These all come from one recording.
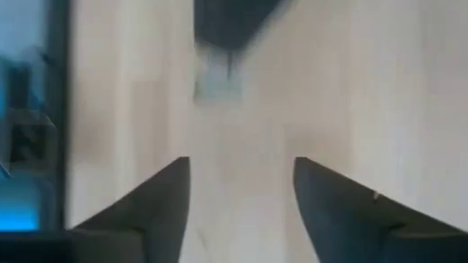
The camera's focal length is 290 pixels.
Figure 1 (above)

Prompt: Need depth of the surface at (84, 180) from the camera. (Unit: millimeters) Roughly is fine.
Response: 249 mm

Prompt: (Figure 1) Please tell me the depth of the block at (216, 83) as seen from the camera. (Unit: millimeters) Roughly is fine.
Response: 236 mm

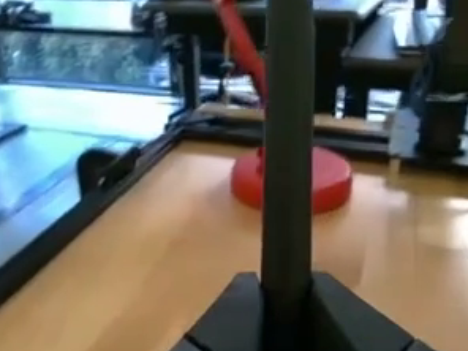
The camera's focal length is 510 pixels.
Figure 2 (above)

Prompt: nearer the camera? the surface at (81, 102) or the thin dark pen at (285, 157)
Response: the thin dark pen at (285, 157)

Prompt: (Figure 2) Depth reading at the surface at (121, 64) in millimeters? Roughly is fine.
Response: 3477 mm

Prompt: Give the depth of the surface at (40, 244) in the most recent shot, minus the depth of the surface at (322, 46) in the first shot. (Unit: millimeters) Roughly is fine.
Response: 265 mm

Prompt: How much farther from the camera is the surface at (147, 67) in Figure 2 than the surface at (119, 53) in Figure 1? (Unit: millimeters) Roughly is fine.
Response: 3186 mm

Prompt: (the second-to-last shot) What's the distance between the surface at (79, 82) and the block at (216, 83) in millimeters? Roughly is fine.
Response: 130 mm

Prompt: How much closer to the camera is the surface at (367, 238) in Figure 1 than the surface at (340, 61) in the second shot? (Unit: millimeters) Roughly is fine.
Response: 911 mm

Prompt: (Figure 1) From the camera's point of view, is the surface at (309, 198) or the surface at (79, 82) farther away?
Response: the surface at (79, 82)

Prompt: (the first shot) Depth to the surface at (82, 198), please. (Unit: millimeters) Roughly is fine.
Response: 248 mm

